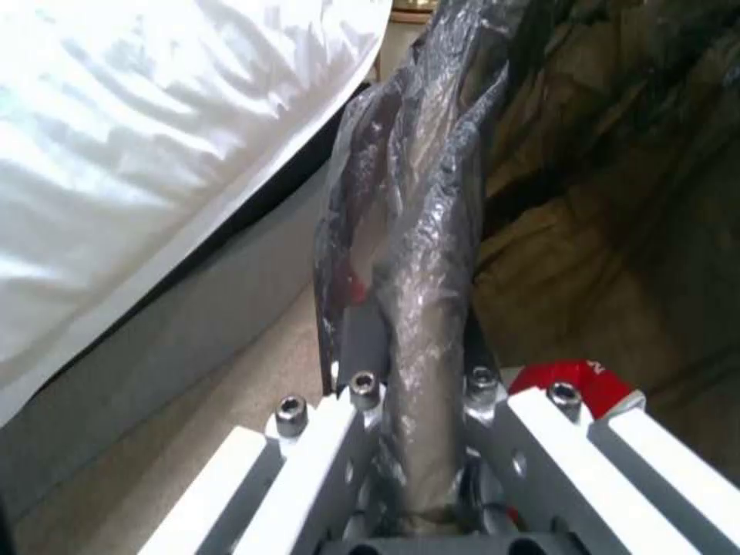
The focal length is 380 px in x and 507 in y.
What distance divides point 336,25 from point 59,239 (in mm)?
625

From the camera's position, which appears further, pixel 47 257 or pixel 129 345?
pixel 129 345

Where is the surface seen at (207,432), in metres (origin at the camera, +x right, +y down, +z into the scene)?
(-0.276, 0.198, 0.637)

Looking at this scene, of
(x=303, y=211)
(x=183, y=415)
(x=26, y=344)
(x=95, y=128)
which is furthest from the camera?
(x=303, y=211)

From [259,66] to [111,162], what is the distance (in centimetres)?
27.9

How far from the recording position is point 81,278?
0.40 meters

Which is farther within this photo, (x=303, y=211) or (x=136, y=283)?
(x=303, y=211)

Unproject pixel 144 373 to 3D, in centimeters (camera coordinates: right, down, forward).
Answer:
(-36.6, 11.6, 60.6)

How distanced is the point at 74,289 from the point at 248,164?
0.29 meters

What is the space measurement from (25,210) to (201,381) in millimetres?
407

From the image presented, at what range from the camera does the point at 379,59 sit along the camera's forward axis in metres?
1.13

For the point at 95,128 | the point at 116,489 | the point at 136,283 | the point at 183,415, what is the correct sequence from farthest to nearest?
the point at 183,415 > the point at 116,489 > the point at 136,283 > the point at 95,128

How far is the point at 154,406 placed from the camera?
0.64 metres

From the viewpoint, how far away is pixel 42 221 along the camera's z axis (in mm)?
358

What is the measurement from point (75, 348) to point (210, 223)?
0.21 meters

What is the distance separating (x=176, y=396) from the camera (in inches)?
26.44

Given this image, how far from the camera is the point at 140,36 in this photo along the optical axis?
453 mm

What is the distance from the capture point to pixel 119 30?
0.43 m

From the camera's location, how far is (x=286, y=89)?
678mm

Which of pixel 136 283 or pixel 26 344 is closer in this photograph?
pixel 26 344

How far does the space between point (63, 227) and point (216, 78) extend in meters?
0.26

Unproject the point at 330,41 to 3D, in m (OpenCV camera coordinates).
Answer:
(-0.081, -0.370, 0.779)

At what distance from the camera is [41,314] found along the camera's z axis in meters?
0.36
